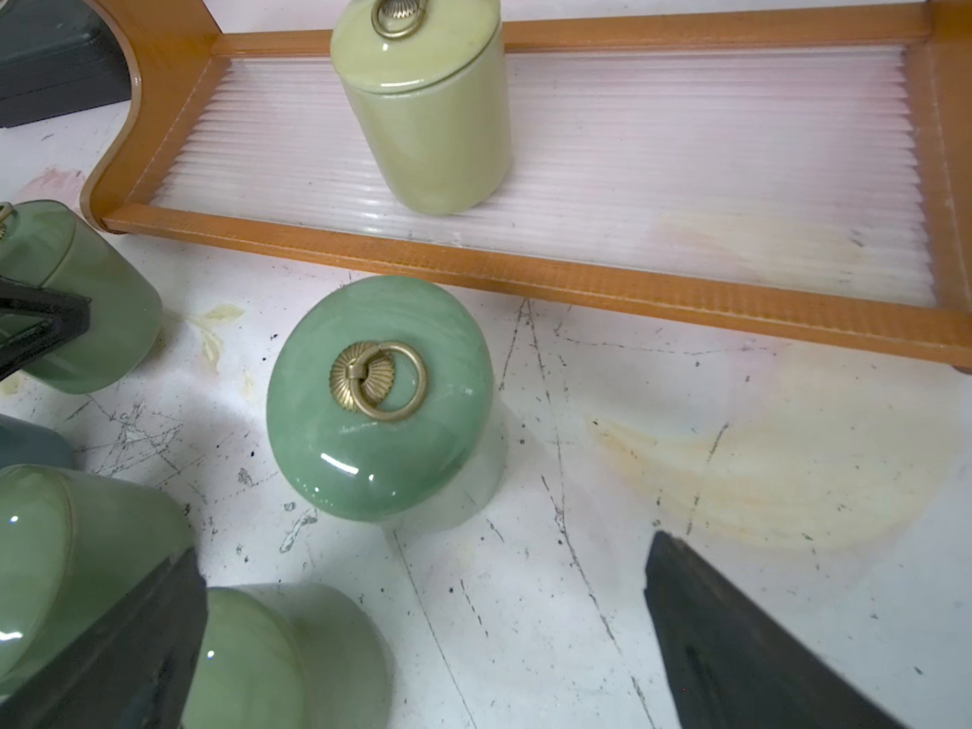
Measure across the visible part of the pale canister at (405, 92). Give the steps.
Physical size ≈ 7.4 cm
Opposite edges: (348, 98), (507, 83)
Size in pixels = √((507 − 348)² + (98 − 83)²) = 160 px
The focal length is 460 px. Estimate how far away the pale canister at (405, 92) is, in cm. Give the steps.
Distance from the camera = focal length × physical size / size in pixels = 460 × 7.4 / 160 = 21.3 cm
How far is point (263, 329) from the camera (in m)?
0.284
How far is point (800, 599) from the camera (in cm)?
17.0
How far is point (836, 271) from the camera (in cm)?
21.2
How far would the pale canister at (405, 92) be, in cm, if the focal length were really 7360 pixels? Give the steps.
Distance from the camera = focal length × physical size / size in pixels = 7360 × 7.4 / 160 = 340.4 cm
